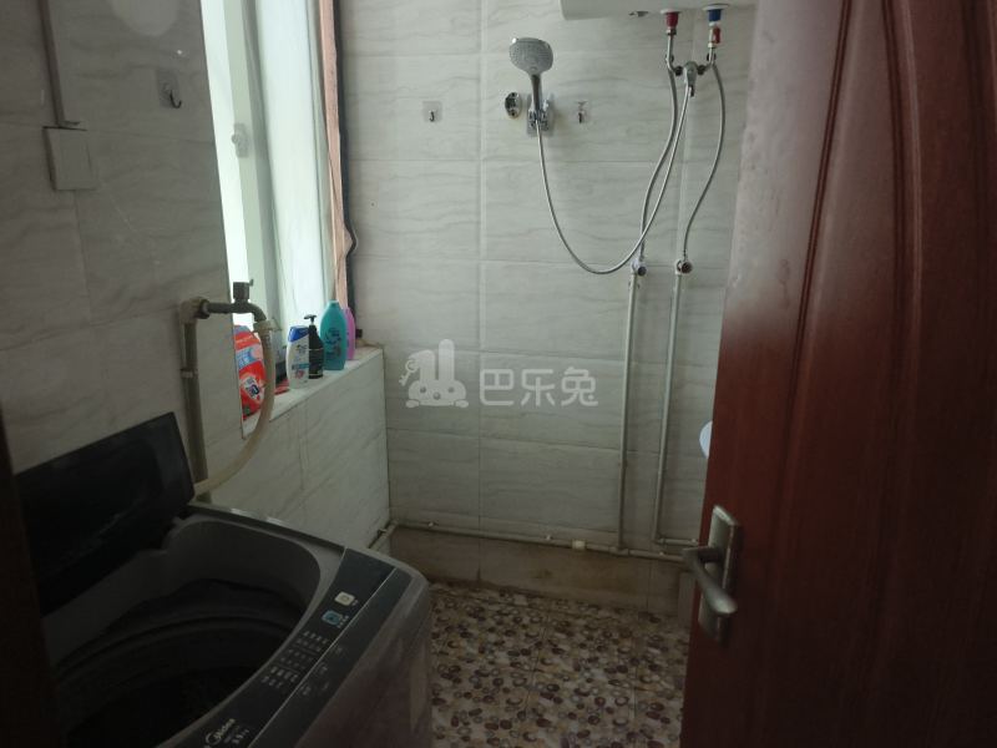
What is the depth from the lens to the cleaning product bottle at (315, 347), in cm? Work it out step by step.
Edges: (313, 314), (316, 378)
True size across the view ≈ 18.7 cm
Size in the image = √((316 − 313)² + (378 − 314)²) = 64 px
Focal length ≈ 660 px
Depth = focal length × true size ÷ size in the image = 660 × 18.7 ÷ 64 = 192.8 cm
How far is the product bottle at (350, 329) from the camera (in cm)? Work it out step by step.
Edges: (348, 305), (352, 360)
True size across the view ≈ 17.7 cm
Size in the image = √((352 − 348)² + (360 − 305)²) = 55 px
Depth = focal length × true size ÷ size in the image = 660 × 17.7 ÷ 55 = 212.4 cm
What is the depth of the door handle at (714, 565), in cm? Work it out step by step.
Edges: (715, 506), (713, 638)
True size across the view ≈ 17.7 cm
Size in the image = √((715 − 713)² + (638 − 506)²) = 132 px
Depth = focal length × true size ÷ size in the image = 660 × 17.7 ÷ 132 = 88.5 cm
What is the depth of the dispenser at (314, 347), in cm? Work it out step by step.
Edges: (313, 314), (316, 378)
True size across the view ≈ 18.7 cm
Size in the image = √((316 − 313)² + (378 − 314)²) = 64 px
Depth = focal length × true size ÷ size in the image = 660 × 18.7 ÷ 64 = 192.8 cm
